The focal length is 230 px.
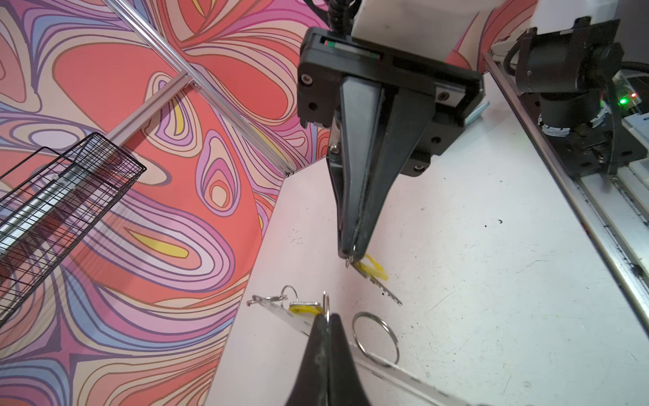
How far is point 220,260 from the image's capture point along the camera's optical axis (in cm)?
67.5

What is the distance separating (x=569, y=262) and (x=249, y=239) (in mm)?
744

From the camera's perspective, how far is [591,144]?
306 millimetres

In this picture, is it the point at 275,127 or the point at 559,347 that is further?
the point at 275,127

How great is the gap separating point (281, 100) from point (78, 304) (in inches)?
26.74

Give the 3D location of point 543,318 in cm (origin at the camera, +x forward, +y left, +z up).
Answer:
(25.7, -24.6, -12.7)

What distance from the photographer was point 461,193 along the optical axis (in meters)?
0.41

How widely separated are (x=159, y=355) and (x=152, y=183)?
38.5 cm

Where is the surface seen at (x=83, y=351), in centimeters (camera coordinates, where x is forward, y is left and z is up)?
(43.2, 46.3, -27.0)

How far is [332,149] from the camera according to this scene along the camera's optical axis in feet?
0.50

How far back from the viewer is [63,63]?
522 millimetres

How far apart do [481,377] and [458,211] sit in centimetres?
22.0

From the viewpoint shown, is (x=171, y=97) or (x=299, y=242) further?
(x=171, y=97)

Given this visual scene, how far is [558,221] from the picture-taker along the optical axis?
0.30m

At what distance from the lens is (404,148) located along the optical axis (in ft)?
0.36

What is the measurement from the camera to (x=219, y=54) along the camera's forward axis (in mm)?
683
